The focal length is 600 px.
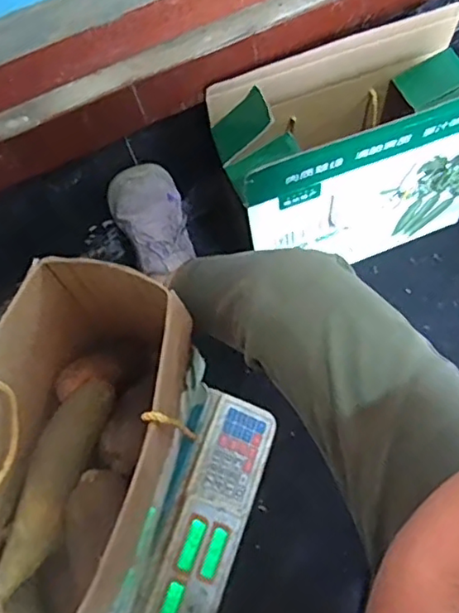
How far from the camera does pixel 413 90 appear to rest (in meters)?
0.799

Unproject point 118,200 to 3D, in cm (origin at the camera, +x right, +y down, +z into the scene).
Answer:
(-14.5, -14.3, 80.1)

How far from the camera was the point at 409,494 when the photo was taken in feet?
1.637

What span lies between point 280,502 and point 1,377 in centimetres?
40.4

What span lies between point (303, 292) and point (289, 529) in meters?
0.430

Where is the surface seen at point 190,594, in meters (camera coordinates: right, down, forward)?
(-0.043, 0.337, 0.778)

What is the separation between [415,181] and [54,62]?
1.568 feet

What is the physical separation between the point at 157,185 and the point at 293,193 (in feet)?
0.674

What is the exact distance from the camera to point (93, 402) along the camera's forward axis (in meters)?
0.664

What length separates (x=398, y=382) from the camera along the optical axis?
481 mm

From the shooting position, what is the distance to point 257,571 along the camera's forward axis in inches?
31.13

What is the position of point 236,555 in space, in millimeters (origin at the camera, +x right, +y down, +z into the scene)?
(12, 306, 805)

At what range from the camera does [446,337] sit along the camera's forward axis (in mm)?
883

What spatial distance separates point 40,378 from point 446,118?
547 mm

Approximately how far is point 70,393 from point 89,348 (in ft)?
0.346

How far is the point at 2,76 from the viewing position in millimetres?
597

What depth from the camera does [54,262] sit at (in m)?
0.615

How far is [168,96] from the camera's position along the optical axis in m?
0.680
